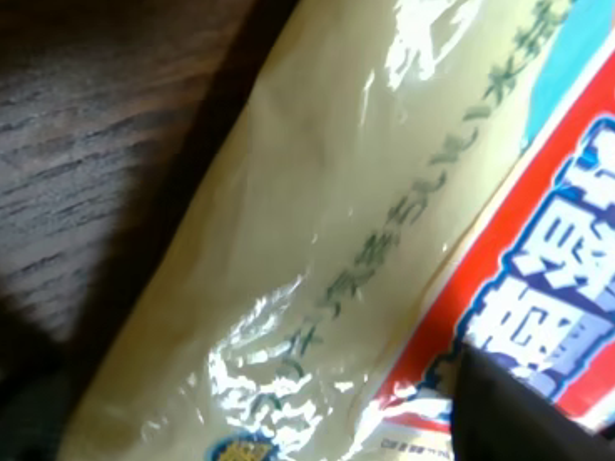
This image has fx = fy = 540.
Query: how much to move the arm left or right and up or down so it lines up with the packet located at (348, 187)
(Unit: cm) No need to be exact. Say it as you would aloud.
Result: right: two centimetres, up: four centimetres
